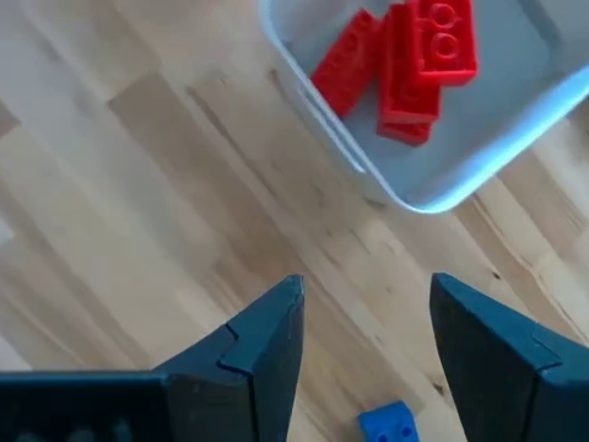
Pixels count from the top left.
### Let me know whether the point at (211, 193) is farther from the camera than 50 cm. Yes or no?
No.

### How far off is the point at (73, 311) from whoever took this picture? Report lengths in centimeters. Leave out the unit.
25.4

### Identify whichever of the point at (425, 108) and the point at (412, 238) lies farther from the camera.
point at (412, 238)

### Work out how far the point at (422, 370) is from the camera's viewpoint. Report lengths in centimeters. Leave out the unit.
26.8

